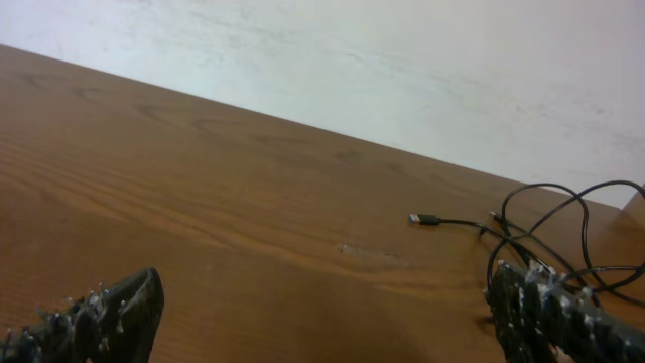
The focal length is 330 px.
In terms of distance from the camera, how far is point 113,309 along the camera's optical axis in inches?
2.75

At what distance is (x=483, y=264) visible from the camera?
15.35 inches

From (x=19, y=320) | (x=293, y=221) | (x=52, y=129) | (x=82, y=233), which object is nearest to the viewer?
(x=19, y=320)

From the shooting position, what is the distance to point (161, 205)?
1.154 feet

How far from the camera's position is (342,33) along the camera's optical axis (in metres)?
0.537

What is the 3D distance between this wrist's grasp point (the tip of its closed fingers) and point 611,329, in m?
0.065

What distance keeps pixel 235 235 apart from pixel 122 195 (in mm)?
133

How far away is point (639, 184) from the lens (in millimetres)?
605

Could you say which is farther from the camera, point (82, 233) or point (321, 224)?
point (321, 224)

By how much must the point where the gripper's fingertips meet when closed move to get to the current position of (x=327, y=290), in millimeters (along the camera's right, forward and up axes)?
(7, 211, -69)

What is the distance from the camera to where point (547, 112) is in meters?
0.561

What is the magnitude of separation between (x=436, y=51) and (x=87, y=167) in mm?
526

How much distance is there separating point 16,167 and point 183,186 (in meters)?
0.171

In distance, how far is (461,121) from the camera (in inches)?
23.09

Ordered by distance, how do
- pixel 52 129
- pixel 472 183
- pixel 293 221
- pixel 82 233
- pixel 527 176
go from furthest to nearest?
pixel 527 176 → pixel 472 183 → pixel 52 129 → pixel 293 221 → pixel 82 233

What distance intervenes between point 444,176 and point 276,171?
300 millimetres

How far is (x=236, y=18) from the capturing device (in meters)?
0.545

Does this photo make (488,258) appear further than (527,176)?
No

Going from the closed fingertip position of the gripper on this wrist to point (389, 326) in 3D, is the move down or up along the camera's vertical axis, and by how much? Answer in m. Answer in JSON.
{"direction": "down", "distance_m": 0.094}

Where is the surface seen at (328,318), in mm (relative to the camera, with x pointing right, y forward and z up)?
(8, 281, -119)

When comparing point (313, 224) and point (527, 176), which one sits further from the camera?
point (527, 176)

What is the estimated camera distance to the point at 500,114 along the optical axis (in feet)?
1.878

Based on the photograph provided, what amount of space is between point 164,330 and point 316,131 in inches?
17.02

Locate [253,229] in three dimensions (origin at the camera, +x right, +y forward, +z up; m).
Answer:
(-0.071, 0.352, -0.053)

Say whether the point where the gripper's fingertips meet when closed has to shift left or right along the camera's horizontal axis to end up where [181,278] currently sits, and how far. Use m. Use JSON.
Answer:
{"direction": "left", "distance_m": 0.119}

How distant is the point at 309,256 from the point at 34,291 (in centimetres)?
22.5

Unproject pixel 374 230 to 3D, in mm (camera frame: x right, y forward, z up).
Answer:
(67, 399, -61)
